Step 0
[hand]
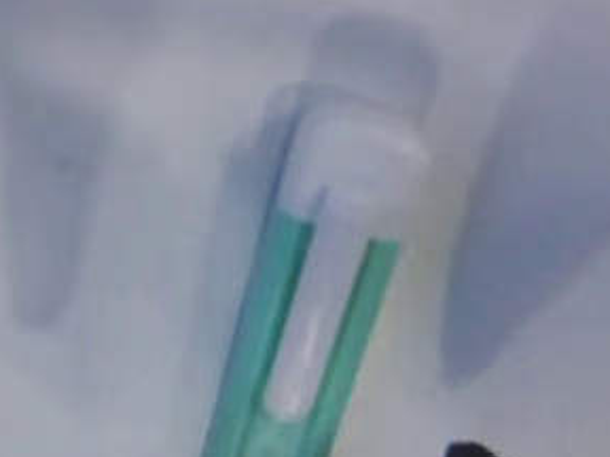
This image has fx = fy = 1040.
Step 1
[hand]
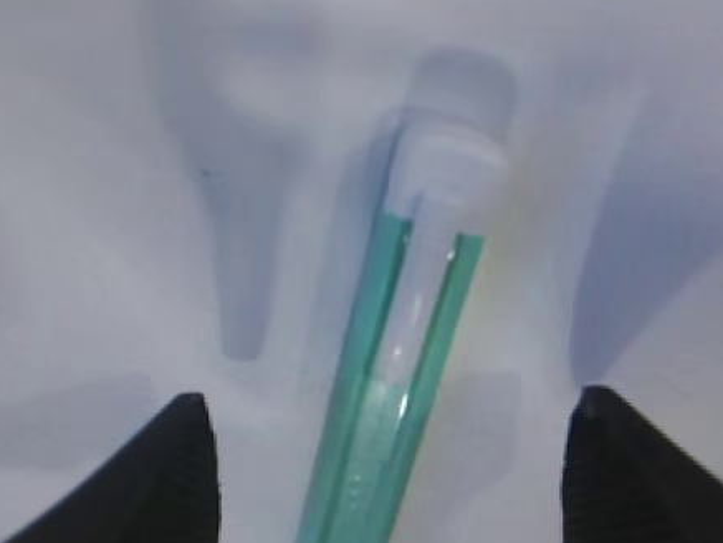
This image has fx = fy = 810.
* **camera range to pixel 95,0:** 112 millimeters
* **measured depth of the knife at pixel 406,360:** 116 millimeters
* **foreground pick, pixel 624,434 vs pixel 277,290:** Pixel 624,434
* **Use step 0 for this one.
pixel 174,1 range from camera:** 120 millimeters
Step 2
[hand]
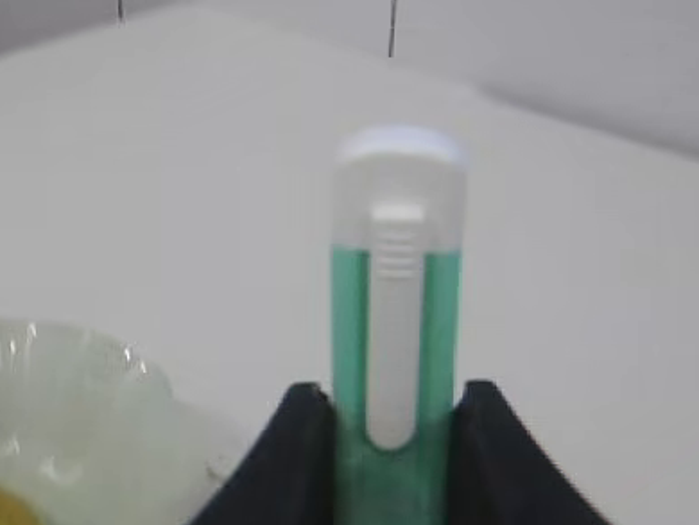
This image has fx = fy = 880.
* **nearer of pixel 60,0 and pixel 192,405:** Pixel 192,405
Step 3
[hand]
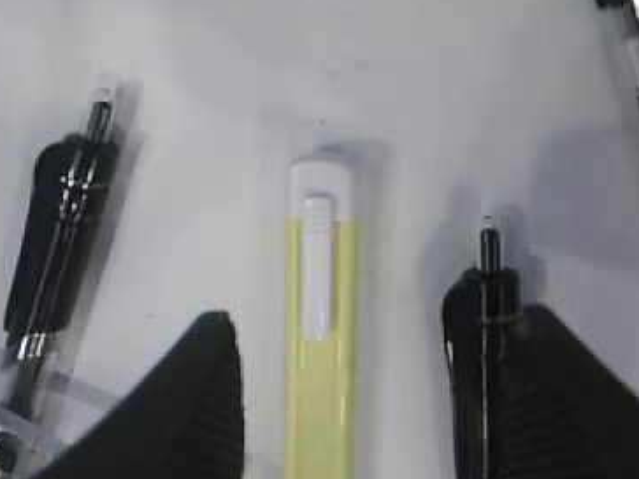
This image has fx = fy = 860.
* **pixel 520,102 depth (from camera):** 170 millimeters
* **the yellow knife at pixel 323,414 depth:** 186 millimeters
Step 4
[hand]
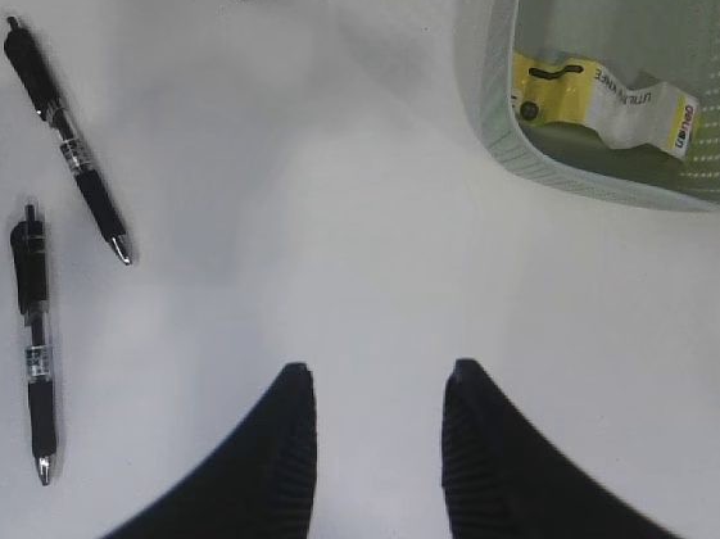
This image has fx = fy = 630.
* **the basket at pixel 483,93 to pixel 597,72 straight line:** 70 millimeters
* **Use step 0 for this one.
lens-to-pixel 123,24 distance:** 121 millimeters
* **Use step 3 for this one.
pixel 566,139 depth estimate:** 170 millimeters
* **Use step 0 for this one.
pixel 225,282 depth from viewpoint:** 132 millimeters
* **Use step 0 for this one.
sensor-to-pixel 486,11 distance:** 119 millimeters
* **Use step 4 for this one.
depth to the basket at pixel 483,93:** 333 millimeters
